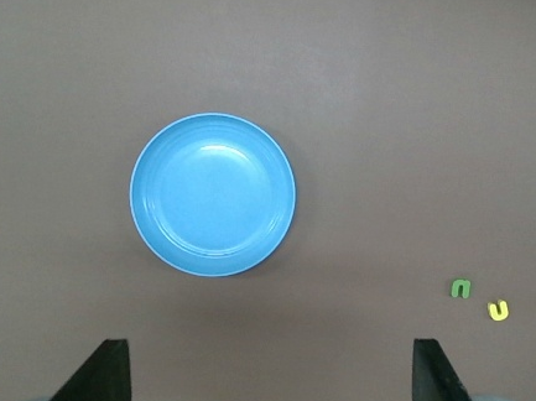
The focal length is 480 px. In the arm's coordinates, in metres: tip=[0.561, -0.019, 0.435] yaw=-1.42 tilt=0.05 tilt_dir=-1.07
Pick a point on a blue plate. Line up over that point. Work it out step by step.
Blue plate: pixel (213, 193)
Spot straight below the gripper: (279, 193)
Error right in the picture ≈ -0.082 m
Error up in the picture ≈ 0.001 m
Picture right, in the arm's axes = (cos(yaw), sin(yaw)) = (cos(-1.42), sin(-1.42)) = (0.150, -0.989)
Picture up, in the arm's axes = (-sin(yaw), cos(yaw)) = (0.989, 0.150)
Move = error right × picture right + error up × picture up = -0.082 × (0.150, -0.989) + 0.001 × (0.989, 0.150) = (-0.011, 0.081) m
Goal = tip + move = (0.561, -0.019) + (-0.011, 0.081) = (0.550, 0.062) m
Length of the move = √((-0.011)² + 0.081²) = 0.082 m
Lined up before the move (within 0.02 m)? 0.082 ≥ 0.02, so no
